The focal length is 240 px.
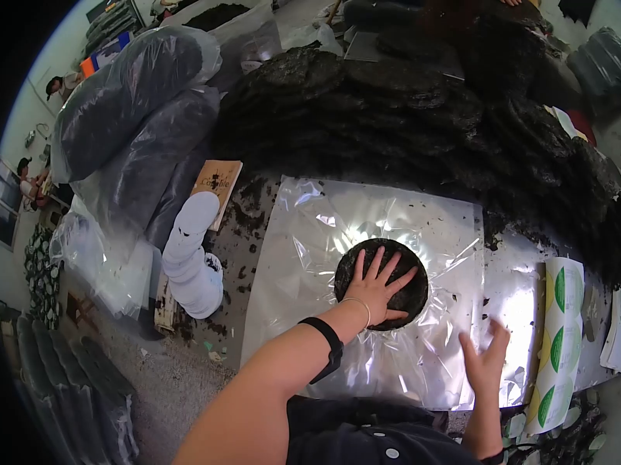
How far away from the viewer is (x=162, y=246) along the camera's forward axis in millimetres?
561

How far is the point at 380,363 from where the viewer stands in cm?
37.2

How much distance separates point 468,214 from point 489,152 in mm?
172

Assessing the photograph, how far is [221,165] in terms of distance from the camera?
0.653 m

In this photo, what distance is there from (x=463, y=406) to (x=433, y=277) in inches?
13.13

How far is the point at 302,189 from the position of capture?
0.578 meters

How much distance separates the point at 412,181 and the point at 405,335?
38.1 cm

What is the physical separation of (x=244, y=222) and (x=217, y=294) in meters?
0.192

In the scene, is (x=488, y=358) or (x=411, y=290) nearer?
(x=488, y=358)

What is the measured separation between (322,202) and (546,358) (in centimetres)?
71.2

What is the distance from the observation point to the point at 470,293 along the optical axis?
43.9cm

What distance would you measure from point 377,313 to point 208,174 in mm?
584

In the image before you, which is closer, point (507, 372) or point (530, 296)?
point (507, 372)

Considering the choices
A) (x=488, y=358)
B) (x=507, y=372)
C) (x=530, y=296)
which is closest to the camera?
(x=488, y=358)

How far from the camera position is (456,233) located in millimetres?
490

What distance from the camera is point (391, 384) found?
1.199 feet

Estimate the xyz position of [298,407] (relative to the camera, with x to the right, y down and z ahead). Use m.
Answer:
(-0.040, 0.348, 0.387)

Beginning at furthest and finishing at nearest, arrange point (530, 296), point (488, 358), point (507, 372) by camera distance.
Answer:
1. point (530, 296)
2. point (507, 372)
3. point (488, 358)

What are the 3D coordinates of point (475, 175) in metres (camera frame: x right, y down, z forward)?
(0.379, -0.142, 0.453)

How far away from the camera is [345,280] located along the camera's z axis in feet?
1.482

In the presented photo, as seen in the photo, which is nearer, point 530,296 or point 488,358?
point 488,358

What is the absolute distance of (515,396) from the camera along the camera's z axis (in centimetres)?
32.6

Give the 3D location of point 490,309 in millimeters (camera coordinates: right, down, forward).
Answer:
(416, 183, 425)
